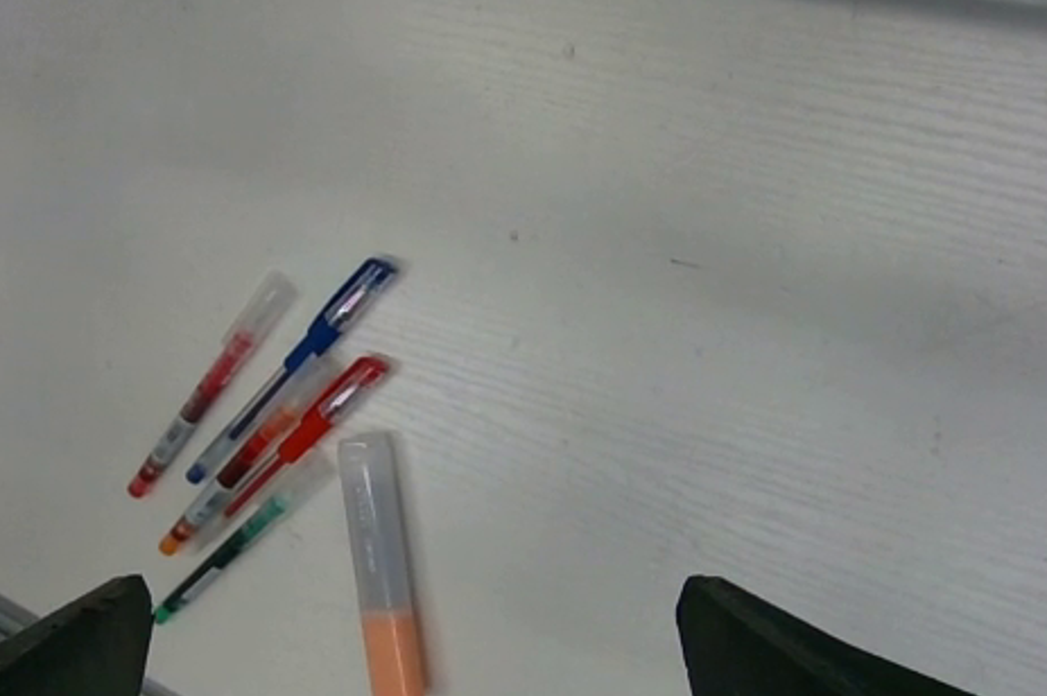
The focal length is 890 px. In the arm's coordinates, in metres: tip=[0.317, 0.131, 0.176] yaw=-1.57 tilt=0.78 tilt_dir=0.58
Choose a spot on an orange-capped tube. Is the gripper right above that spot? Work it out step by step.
Orange-capped tube: at (369, 455)
Where the gripper would land: (673, 427)
Offset right in the image ≈ -0.122 m
Offset up in the image ≈ -0.020 m
Image right, in the arm's axes = (cos(yaw), sin(yaw)) = (cos(-1.57), sin(-1.57)) = (0.001, -1.000)
Image up, in the arm's axes = (-sin(yaw), cos(yaw)) = (1.000, 0.001)
Move = offset right * image right + offset up * image up = -0.122 * (0.001, -1.000) + (-0.020) * (1.000, 0.001) = (-0.020, 0.122) m
New position = tip + move = (0.317, 0.131) + (-0.020, 0.122) = (0.297, 0.253) m
Length of the move = sqrt((-0.020)^2 + 0.122^2) = 0.124 m
Lined up (within 0.02 m)? 0.124 >= 0.02, so no
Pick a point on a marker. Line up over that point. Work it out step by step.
Marker: at (272, 297)
Where the gripper would land: (673, 427)
Offset right in the image ≈ -0.168 m
Offset up in the image ≈ 0.045 m
Image right, in the arm's axes = (cos(yaw), sin(yaw)) = (cos(-1.57), sin(-1.57)) = (0.001, -1.000)
Image up, in the arm's axes = (-sin(yaw), cos(yaw)) = (1.000, 0.001)
Move = offset right * image right + offset up * image up = -0.168 * (0.001, -1.000) + 0.045 * (1.000, 0.001) = (0.045, 0.168) m
New position = tip + move = (0.317, 0.131) + (0.045, 0.168) = (0.362, 0.299) m
Length of the move = sqrt(0.045^2 + 0.168^2) = 0.174 m
Lined up before the move (within 0.02 m)? 0.174 >= 0.02, so no
